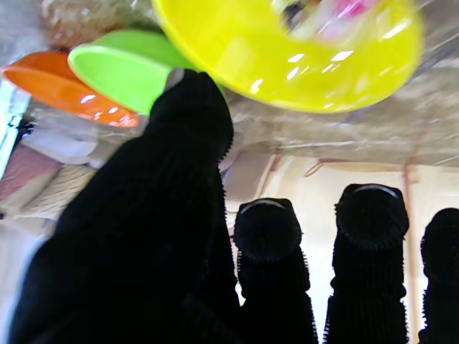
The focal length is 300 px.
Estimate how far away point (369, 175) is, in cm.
53.4
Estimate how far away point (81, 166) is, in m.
0.853
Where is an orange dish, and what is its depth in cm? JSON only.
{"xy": [80, 99], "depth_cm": 41.3}
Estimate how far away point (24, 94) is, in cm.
56.5
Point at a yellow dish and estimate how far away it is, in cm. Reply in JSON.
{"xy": [310, 75], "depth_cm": 22.4}
